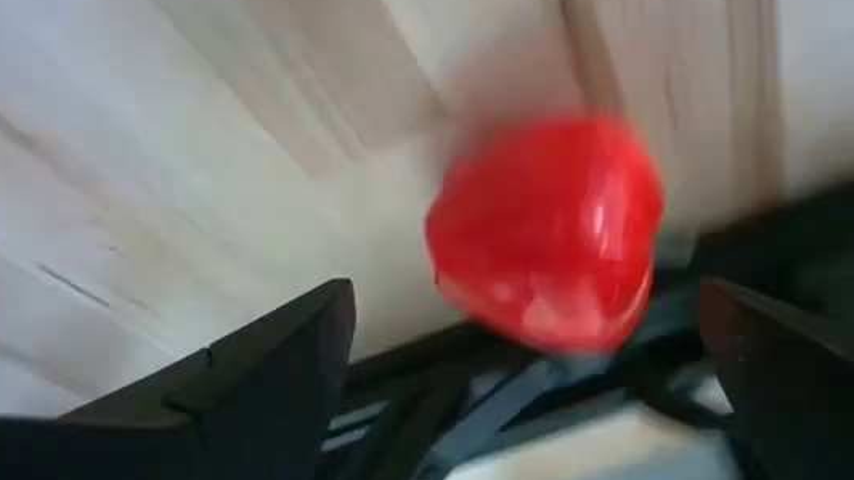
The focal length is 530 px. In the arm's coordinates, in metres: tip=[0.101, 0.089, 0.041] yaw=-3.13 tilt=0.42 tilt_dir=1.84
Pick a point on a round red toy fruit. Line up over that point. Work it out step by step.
Round red toy fruit: at (546, 211)
Spot straight below the gripper: (523, 215)
Offset right in the image ~ 0.006 m
Offset up in the image ~ 0.001 m
Image right, in the arm's axes = (cos(yaw), sin(yaw)) = (cos(-3.13), sin(-3.13)) = (-1.000, -0.012)
Image up, in the arm's axes = (-sin(yaw), cos(yaw)) = (0.012, -1.000)
Move = offset right * image right + offset up * image up = 0.006 * (-1.000, -0.012) + 0.001 * (0.012, -1.000) = (-0.006, -0.001) m
Goal = tip + move = (0.101, 0.089) + (-0.006, -0.001) = (0.095, 0.088) m
Length of the move = sqrt((-0.006)**2 + (-0.001)**2) = 0.006 m
Lined up before the move (within 0.02 m)? 0.006 < 0.02, so yes
